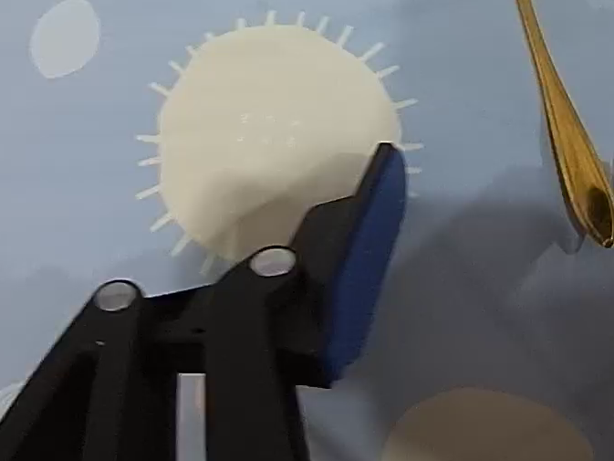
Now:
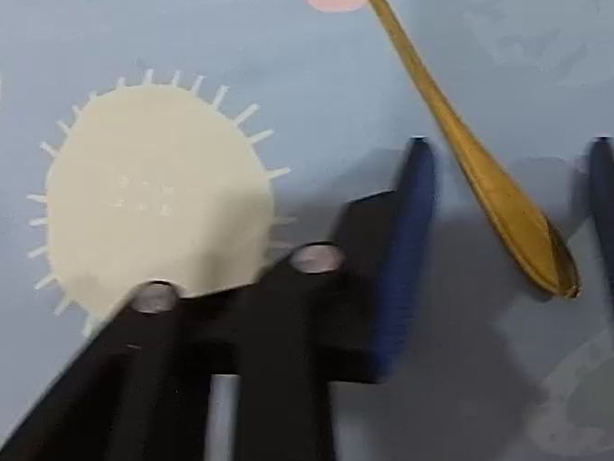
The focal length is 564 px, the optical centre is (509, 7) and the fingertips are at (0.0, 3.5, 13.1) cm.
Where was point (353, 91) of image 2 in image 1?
[473, 32]
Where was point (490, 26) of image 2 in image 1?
out of view
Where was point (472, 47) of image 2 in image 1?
out of view
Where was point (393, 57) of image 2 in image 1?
[511, 1]
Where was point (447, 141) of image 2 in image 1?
[539, 83]
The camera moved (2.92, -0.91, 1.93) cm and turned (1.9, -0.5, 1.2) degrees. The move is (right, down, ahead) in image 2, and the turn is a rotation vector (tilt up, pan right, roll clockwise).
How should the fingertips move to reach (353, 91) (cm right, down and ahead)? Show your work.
Match in image 1: (473, 32)
Lens distortion: small
Corrected for the turn = (473, 32) rotated by (-1.9, 0.5, -1.2) degrees = (479, 51)
Parallax in x = 479 - 353 = 126 px
Pixels from centre = 479 - 509 = -30 px
Depth = (focal length · move right - pixels from centre · move ahead) / parallax = (564 · 2.92 - (-30) · 1.93) / 126 = (1646.88 - (-57.9)) / 126 = 1704.78 / 126 = 13.5 cm
Right of the camera ≈ -3.9 cm
Down from the camera ≈ 2.1 cm
Offset = (right, down, depth) - fingertips = (-3.9, 2.1, 13.5) - (0.0, 3.5, 13.1) = (-3.9, -1.4, 0.4) cm
Between the fingers? maybe
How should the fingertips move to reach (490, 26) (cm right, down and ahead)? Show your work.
Match in image 1: out of view, so can't triangulate
Depth ≈ 15.0 cm
Right of the camera = (x - centre x) · depth / focal length = (490 - 509) · 15.0 / 564 = -0.5 cm
Down from the camera = (y - centre y) · depth / focal length = (26 - 7) · 15.0 / 564 = 0.5 cm
Offset = (right, down, depth) - fingertips = (-0.5, 0.5, 15.0) - (0.0, 3.5, 13.1) = (-0.5, -3.0, 1.9) cm
Between the fingers? no
